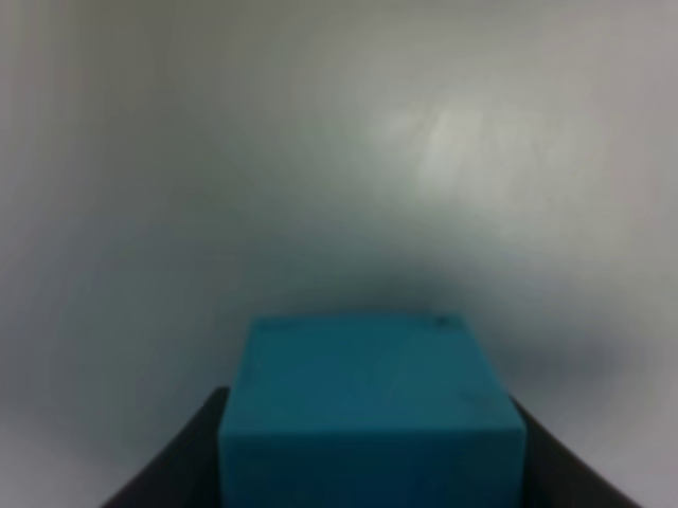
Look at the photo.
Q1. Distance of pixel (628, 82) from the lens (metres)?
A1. 0.121 metres

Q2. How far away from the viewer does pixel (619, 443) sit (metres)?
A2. 0.137 metres

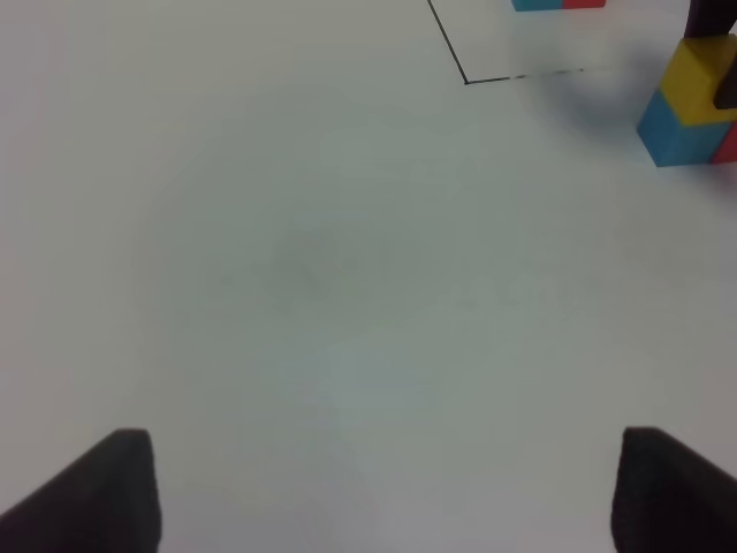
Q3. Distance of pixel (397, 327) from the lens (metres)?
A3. 0.401 metres

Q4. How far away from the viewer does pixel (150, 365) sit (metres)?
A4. 0.375 metres

